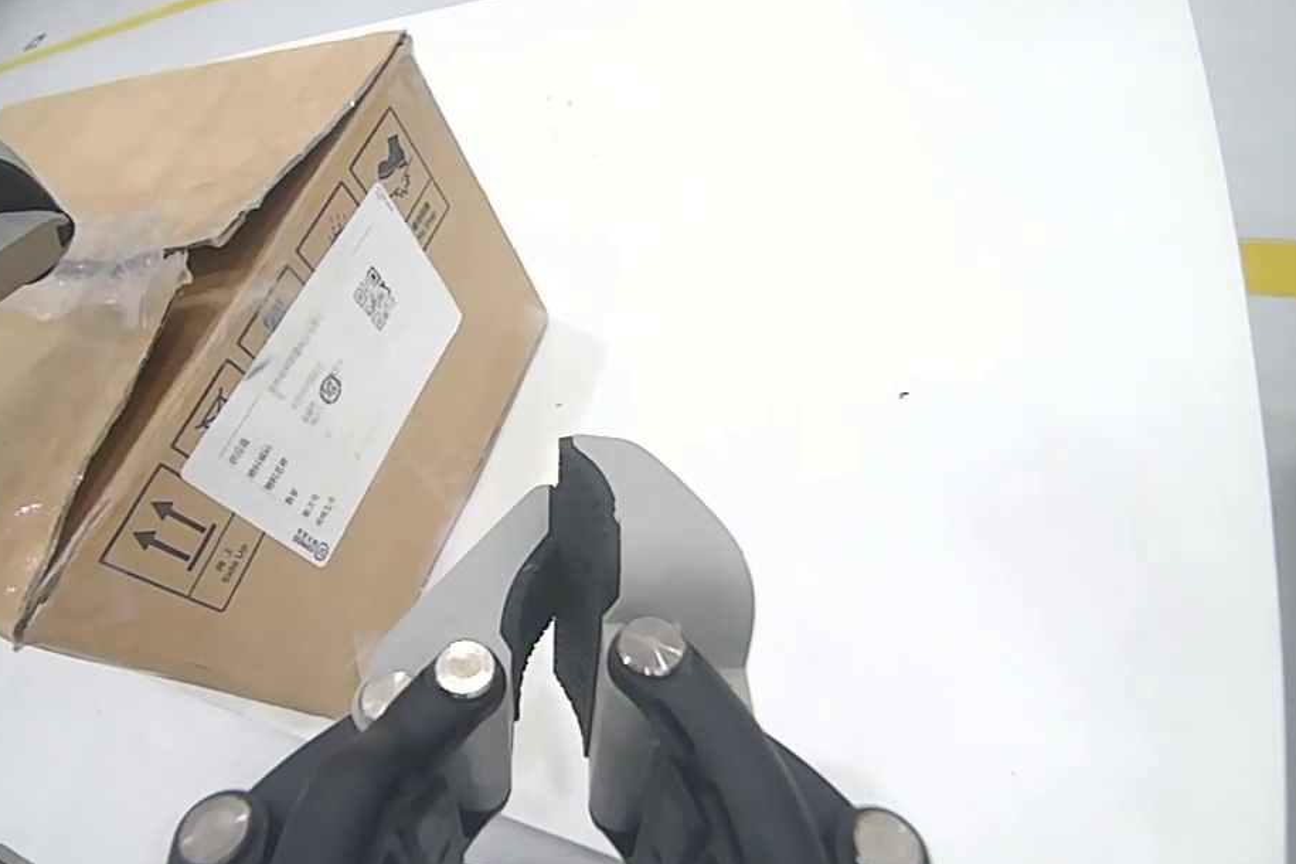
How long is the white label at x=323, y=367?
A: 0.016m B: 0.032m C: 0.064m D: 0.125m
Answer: D
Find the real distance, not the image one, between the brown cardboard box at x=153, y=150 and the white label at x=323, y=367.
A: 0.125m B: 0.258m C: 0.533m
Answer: A
